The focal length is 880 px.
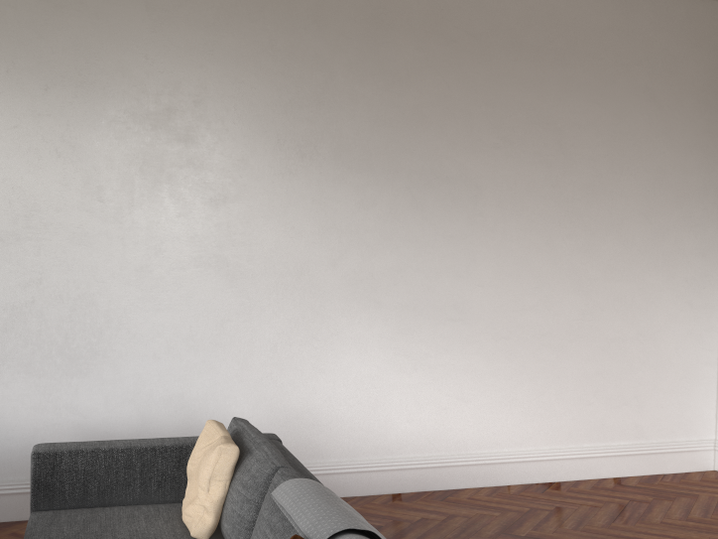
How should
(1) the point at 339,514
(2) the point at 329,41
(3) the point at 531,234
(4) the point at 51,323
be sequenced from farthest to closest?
(3) the point at 531,234 > (2) the point at 329,41 > (4) the point at 51,323 > (1) the point at 339,514

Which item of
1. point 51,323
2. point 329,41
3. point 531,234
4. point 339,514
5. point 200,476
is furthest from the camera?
point 531,234

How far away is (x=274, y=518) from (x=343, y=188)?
3.09 metres

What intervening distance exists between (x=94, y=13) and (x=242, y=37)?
0.89m

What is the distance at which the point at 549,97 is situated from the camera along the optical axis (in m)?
6.31

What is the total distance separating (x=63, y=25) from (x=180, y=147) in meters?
0.97

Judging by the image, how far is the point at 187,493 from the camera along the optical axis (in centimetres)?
417

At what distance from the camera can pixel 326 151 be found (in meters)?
5.84

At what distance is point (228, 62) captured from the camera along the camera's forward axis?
18.5 feet

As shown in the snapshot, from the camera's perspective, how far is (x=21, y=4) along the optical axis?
5277 mm

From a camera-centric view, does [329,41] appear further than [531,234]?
No

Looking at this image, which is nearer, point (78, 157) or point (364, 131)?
point (78, 157)

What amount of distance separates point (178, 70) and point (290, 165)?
0.90m

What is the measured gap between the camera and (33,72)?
5.30 metres

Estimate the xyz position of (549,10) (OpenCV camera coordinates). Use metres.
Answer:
(1.37, -1.85, 6.29)

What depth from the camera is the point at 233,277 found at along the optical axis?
18.6 ft

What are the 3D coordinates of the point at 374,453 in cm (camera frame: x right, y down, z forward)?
(11, 125, 598)

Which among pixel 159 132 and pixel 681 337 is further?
pixel 681 337

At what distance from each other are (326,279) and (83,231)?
1548 millimetres

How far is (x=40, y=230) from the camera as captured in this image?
533 centimetres

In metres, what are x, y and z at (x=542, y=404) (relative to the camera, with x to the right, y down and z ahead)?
(1.34, 0.98, 6.35)

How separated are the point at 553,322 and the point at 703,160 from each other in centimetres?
178

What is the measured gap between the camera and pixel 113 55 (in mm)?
5433
